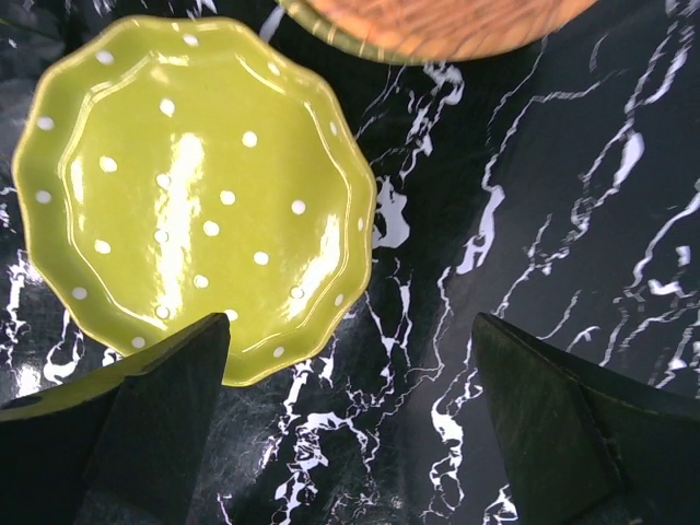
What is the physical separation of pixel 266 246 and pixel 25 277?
0.162 m

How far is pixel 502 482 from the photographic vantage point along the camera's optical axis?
11.24 inches

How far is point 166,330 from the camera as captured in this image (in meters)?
0.260

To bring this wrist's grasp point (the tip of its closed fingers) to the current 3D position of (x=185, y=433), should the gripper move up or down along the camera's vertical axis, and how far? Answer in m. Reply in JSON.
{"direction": "down", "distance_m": 0.024}

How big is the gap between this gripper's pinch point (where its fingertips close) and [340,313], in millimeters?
86

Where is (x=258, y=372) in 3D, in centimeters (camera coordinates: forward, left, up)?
(24.9, 5.6, -6.1)

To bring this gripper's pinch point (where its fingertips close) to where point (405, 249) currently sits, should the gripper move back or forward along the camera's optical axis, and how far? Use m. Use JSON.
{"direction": "forward", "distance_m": 0.096}

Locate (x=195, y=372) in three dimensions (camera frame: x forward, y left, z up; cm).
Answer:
(11.8, 4.4, -2.9)

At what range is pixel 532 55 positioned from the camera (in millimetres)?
213

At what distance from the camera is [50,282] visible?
0.241m

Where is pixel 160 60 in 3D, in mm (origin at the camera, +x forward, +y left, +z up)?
(213, 98, 104)

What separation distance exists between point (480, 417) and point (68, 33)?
1.063ft

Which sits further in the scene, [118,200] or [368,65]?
[118,200]

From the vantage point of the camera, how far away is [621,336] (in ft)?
0.822

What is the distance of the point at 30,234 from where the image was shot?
0.770ft

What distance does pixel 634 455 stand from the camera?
0.064 meters

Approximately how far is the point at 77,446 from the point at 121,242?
0.205 metres

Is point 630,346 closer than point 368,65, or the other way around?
point 368,65

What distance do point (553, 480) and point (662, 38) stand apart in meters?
0.223

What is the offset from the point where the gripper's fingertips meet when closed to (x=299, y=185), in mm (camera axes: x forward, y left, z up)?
(80, 28, 63)

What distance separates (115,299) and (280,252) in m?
0.107

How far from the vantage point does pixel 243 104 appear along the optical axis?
21.9 centimetres

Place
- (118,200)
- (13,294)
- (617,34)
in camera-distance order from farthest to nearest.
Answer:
(13,294)
(118,200)
(617,34)

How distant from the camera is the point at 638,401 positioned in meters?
0.071

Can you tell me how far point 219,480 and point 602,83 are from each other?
342 mm

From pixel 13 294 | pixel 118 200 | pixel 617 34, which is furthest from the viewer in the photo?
pixel 13 294
